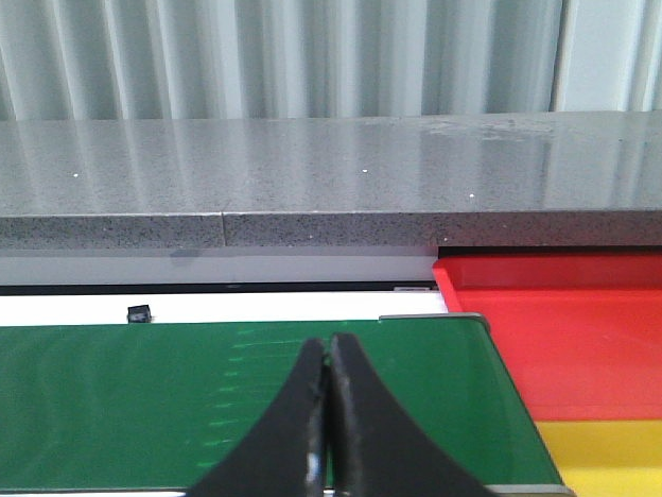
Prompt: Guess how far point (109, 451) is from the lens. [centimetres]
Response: 27.1

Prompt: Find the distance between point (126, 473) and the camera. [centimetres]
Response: 25.8

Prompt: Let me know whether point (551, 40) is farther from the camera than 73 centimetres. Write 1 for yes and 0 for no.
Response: 1

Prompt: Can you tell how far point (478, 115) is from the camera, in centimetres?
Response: 98.6

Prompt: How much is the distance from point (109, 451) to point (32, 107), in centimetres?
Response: 95.3

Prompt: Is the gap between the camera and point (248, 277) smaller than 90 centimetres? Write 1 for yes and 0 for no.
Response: 1

